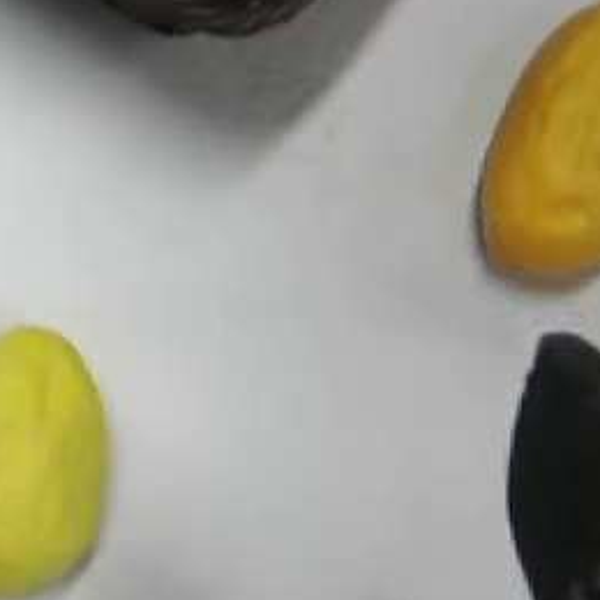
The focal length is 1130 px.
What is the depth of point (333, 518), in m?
0.40
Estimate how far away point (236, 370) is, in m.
0.40
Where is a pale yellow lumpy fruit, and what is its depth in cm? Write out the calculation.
Position in the image: (12, 435)
Edge pixels: (10, 333), (10, 596)
Size in pixels = 596 − 333 = 263 px
Physical size ≈ 7.8 cm
Depth = focal length × physical size ÷ size in pixels = 1130 × 7.8 ÷ 263 = 33.5 cm
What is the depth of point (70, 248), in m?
0.40
